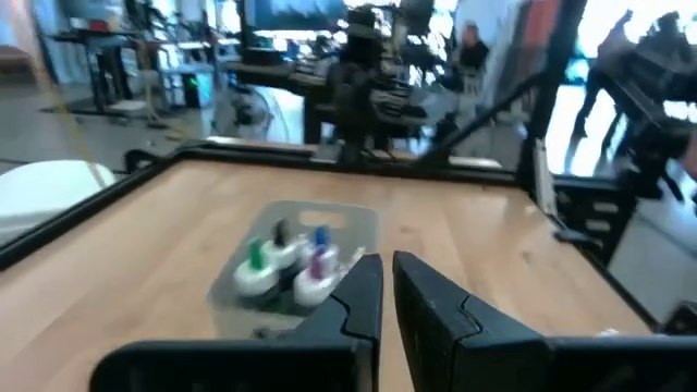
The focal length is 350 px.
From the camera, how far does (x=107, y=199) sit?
0.558 metres

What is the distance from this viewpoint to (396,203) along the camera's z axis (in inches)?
24.75

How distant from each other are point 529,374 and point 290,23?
4.639ft

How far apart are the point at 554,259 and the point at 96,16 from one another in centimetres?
491.3

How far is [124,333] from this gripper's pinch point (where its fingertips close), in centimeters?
33.5

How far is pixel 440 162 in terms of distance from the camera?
78.5 cm

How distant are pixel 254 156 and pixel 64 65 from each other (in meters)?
5.229

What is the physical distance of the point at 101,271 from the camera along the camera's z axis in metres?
0.411

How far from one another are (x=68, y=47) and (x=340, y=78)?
5.465 meters

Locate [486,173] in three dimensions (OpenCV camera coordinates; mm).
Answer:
(285, -56, 744)

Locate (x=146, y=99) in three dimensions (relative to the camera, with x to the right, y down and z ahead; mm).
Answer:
(-2474, -1213, 4231)

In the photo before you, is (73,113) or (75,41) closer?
(75,41)

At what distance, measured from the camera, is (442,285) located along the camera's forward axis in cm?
8.0

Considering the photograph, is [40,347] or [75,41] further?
[75,41]

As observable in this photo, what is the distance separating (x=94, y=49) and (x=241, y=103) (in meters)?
2.033

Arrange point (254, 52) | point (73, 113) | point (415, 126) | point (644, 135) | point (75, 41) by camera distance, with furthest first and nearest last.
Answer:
point (73, 113) > point (75, 41) > point (254, 52) > point (415, 126) > point (644, 135)

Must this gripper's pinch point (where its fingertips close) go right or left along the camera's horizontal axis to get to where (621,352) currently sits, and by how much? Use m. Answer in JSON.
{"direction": "right", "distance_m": 0.017}

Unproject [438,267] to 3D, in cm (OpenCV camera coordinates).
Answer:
(11.3, 8.7, 45.8)

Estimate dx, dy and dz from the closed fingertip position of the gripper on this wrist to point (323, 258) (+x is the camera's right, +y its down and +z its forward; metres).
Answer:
(-0.031, 0.025, 0.157)

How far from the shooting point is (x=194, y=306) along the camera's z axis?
370 millimetres

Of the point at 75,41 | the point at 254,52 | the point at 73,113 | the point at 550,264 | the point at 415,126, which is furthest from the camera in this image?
the point at 73,113

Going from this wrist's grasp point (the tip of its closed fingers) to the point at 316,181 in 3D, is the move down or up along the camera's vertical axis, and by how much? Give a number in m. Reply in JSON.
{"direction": "up", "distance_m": 0.056}

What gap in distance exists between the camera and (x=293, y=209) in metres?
0.425

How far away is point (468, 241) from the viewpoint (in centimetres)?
52.3

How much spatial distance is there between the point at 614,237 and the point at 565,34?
1.401 feet

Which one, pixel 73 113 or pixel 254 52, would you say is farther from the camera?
pixel 73 113

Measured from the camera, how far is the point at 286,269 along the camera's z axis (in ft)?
0.988
